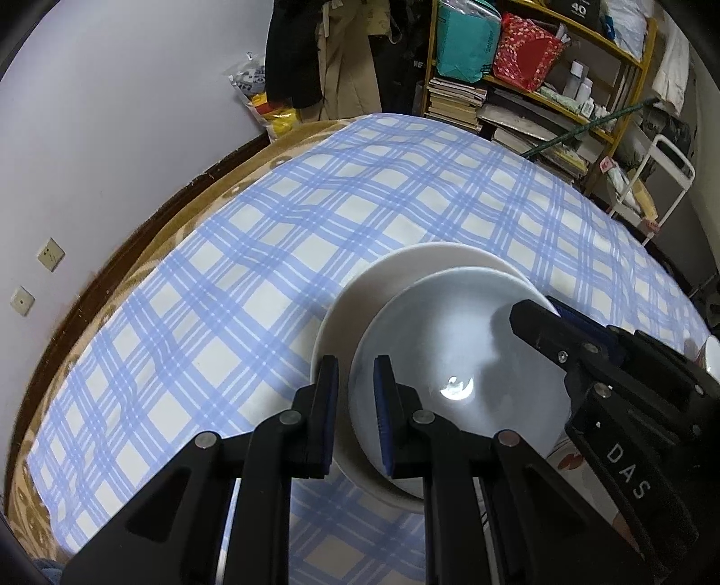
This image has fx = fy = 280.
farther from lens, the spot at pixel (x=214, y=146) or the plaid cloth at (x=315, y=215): the spot at pixel (x=214, y=146)
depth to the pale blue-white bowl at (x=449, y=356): 14cm
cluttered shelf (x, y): (x=540, y=90)
